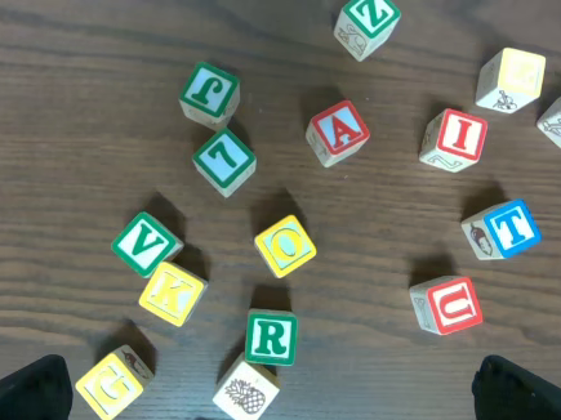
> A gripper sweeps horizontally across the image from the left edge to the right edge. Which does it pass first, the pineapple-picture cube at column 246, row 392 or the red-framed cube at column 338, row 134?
the pineapple-picture cube
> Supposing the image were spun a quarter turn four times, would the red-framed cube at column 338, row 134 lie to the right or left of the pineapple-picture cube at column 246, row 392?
right
